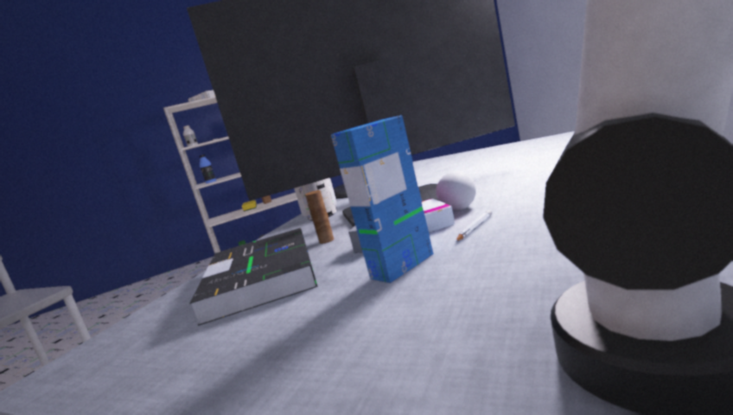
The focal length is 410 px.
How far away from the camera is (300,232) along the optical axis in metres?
0.706

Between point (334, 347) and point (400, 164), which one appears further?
point (400, 164)

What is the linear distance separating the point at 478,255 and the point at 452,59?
1.535ft

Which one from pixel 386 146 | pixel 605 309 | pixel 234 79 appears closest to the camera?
pixel 605 309

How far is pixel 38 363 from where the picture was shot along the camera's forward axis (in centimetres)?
211.1

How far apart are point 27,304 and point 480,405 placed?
67.35 inches

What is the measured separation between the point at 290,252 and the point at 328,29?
41.8cm

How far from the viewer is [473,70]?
82.2cm

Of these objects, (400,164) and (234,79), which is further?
(234,79)

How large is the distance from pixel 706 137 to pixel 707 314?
0.106 metres

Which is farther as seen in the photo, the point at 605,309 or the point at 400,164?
the point at 400,164

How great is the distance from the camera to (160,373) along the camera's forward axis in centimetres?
41.6

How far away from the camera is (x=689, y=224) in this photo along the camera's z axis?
7.69 inches

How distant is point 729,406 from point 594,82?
0.586 feet

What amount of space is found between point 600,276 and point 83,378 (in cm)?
50.9

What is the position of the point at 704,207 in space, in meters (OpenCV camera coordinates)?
(0.155, 0.000, 0.190)

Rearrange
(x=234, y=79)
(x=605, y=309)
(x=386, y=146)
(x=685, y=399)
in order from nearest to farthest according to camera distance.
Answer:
1. (x=685, y=399)
2. (x=605, y=309)
3. (x=386, y=146)
4. (x=234, y=79)

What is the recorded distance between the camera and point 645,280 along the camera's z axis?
0.697ft

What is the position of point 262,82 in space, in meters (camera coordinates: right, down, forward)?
(-0.188, -0.225, 0.746)

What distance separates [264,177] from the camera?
0.775m

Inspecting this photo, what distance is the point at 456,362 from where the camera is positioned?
1.029 feet

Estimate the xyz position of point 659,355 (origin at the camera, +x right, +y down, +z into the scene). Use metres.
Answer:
(0.157, 0.079, 0.221)

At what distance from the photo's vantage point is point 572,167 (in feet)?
0.698
